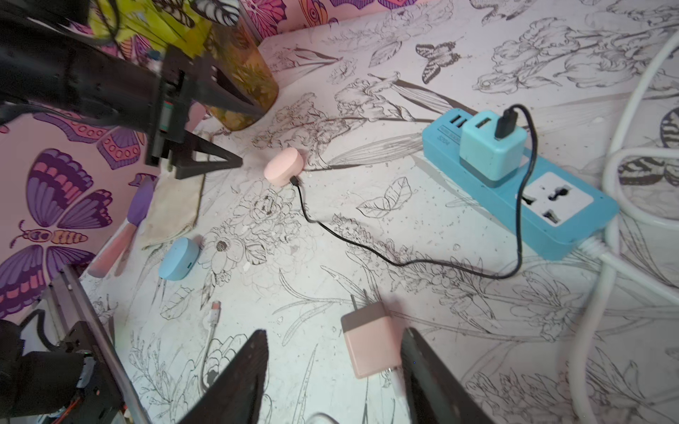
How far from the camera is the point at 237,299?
29.3cm

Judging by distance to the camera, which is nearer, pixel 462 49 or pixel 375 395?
pixel 375 395

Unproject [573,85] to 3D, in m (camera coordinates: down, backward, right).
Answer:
(-0.119, -0.248, 0.251)

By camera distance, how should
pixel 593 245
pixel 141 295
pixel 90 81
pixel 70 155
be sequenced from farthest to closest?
pixel 70 155, pixel 141 295, pixel 90 81, pixel 593 245

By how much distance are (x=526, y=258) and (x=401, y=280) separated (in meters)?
0.10

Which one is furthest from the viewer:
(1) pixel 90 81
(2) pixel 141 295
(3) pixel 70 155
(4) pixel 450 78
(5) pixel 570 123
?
(3) pixel 70 155

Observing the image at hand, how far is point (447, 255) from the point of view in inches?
8.69

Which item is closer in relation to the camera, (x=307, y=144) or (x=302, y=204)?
(x=302, y=204)

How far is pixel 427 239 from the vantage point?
235 mm

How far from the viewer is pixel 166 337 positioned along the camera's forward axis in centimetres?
31.1

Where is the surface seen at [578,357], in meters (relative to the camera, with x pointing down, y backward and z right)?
(0.093, -0.158, 0.163)

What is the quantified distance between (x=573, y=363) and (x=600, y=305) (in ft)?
0.14

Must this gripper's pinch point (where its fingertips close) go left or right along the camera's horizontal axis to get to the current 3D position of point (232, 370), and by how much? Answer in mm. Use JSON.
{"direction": "left", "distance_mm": 31}

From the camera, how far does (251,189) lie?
0.38 meters

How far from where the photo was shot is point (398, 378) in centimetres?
19.3

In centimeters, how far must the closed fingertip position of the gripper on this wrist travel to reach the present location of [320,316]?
15.6

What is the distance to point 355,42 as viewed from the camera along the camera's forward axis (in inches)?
18.46

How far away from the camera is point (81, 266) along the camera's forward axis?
0.54 m

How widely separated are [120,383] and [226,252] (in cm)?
19.6

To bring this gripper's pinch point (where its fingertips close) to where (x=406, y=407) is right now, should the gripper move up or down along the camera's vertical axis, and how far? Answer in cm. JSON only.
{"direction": "down", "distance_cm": 9.2}

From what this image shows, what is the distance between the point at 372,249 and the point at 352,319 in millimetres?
72

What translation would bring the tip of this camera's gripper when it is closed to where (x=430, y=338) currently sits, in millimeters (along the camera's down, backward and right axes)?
(50, -101, 80)

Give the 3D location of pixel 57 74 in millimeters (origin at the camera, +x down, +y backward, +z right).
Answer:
(-95, -180, -209)

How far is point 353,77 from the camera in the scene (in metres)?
0.42

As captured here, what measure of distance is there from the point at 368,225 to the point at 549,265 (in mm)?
155

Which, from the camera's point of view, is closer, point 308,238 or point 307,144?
point 308,238

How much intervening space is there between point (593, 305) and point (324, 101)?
1.296 ft
